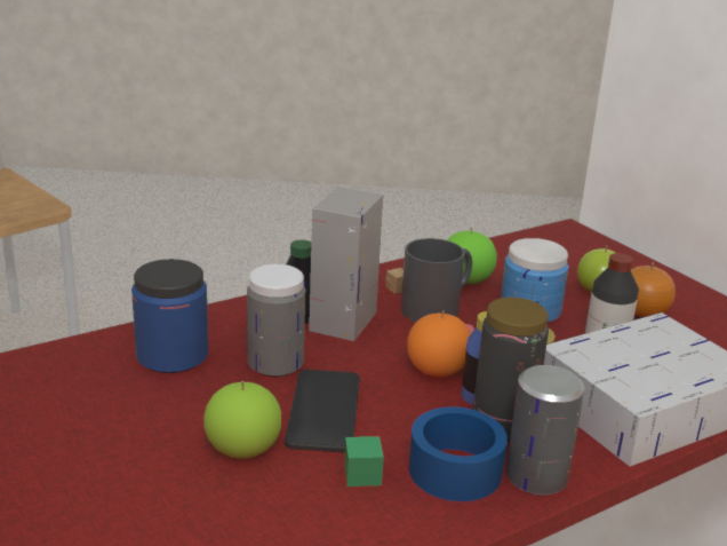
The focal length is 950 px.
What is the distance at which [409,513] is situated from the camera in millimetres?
947

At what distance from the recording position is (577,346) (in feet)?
3.718

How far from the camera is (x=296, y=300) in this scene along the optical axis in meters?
1.122

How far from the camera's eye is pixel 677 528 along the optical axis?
1654 mm

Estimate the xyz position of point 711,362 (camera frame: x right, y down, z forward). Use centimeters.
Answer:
(41.0, 10.5, 111.4)

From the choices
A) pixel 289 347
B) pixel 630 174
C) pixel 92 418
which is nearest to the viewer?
pixel 92 418

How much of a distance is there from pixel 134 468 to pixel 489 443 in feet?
1.226

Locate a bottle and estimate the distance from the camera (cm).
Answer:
(613, 294), 120.5 cm

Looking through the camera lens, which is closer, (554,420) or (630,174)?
(554,420)

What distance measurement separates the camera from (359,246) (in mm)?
1190

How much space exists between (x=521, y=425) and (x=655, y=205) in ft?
2.374

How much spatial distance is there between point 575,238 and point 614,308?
0.395 meters

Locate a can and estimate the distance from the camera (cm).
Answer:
[544, 429], 94.1 cm

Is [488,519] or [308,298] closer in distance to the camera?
[488,519]

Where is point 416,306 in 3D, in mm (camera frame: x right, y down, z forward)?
(72, 45, 1292)

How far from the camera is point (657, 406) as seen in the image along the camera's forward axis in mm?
1022

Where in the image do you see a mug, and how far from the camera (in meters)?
(433, 278), 1.267 meters

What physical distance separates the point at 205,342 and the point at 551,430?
17.73 inches

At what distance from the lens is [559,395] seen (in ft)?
3.047

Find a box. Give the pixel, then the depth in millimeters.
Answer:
(656, 386), 1060 millimeters

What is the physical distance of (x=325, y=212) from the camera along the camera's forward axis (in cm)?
118.5
